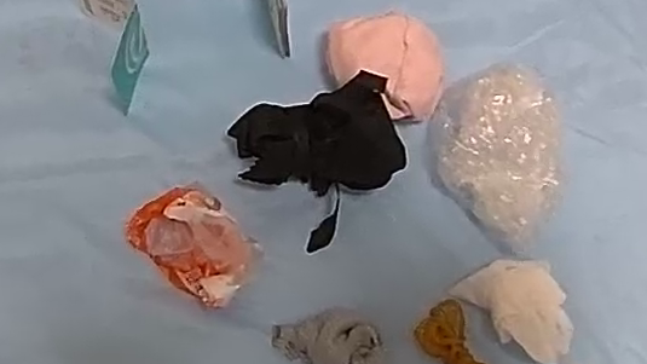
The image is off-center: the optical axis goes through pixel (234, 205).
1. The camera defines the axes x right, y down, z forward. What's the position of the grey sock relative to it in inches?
(2.4, 4.5, 19.8)
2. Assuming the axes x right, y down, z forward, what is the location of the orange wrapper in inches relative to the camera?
(-1.5, 1.8, 20.4)
